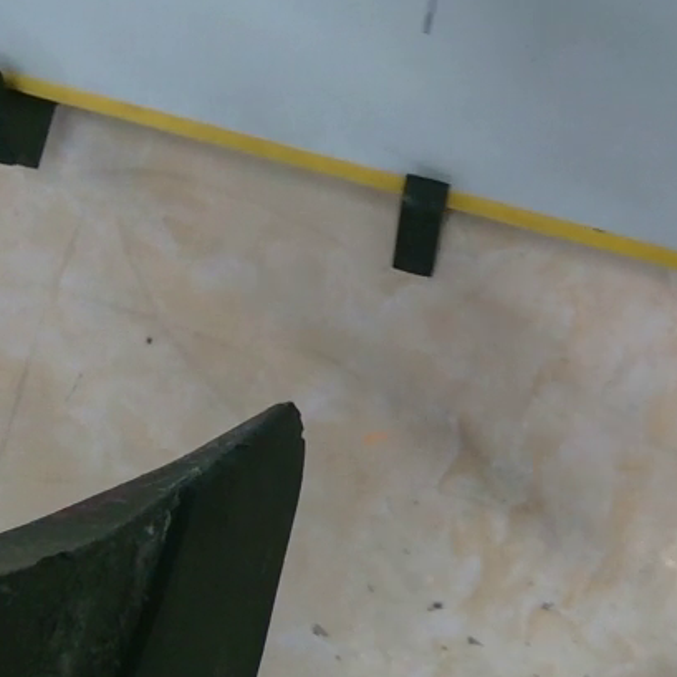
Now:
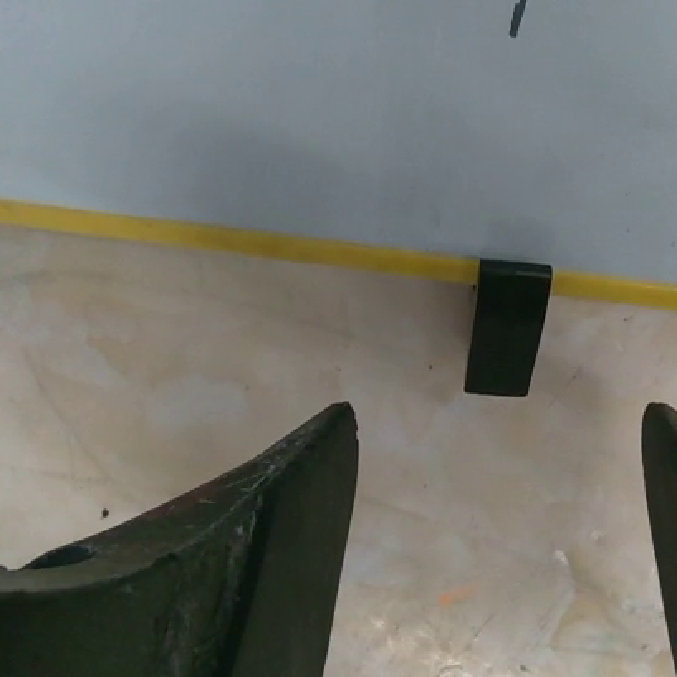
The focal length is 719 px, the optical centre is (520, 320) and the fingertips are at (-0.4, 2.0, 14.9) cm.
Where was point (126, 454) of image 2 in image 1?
[171, 301]
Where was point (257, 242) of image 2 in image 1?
[277, 151]
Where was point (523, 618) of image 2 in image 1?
[421, 463]
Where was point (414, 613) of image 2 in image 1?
[345, 447]
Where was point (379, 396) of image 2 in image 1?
[344, 285]
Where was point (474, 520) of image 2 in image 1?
[396, 384]
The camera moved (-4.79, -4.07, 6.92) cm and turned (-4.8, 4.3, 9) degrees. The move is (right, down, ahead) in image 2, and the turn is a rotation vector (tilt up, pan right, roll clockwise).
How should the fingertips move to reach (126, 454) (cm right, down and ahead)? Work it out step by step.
Same point in image 1: (171, 301)
Lens distortion: small
Without the rotation = (171, 301) rotated by (4.8, -4.3, -9) degrees = (97, 300)
Parallax in y = 300 − 454 = -154 px
Pixels from centre = 300 − 320 = -20 px
Depth = (focal length × move down − pixels from centre × move ahead) / parallax = (719 × (-4.07) − (-20) × 6.92) / (-154) = (-2926.33 − (-138.4)) / (-154) = -2787.93 / (-154) = 18.1 cm
Right of the camera = (x − centre x) × depth / focal length = (126 − 520) × 18.1 / 719 = -9.9 cm
Down from the camera = (y − centre y) × depth / focal length = (454 − 320) × 18.1 / 719 = 3.4 cm
From the fingertips = (right, down, depth) − fingertips = (-9.9, 3.4, 18.1) − (-0.4, 2.0, 14.9) = (-9.5, 1.4, 3.2) cm
Between the fingers? no
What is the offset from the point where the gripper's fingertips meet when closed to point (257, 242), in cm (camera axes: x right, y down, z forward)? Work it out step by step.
Same point in image 1: (277, 151)
Lens distortion: small
Without the rotation = (277, 151) rotated by (4.8, -4.3, -9) degrees = (179, 127)
Parallax in y = 127 − 242 = -115 px
Pixels from centre = 127 − 320 = -193 px
Depth = (focal length × move down − pixels from centre × move ahead) / parallax = (719 × (-4.07) − (-193) × 6.92) / (-115) = (-2926.33 − (-1335.56)) / (-115) = -1590.77 / (-115) = 13.8 cm
Right of the camera = (x − centre x) × depth / focal length = (257 − 520) × 13.8 / 719 = -5.0 cm
Down from the camera = (y − centre y) × depth / focal length = (242 − 320) × 13.8 / 719 = -1.5 cm
From the fingertips = (right, down, depth) − fingertips = (-5.0, -1.5, 13.8) − (-0.4, 2.0, 14.9) = (-4.6, -3.5, -1.1) cm
Between the fingers? no
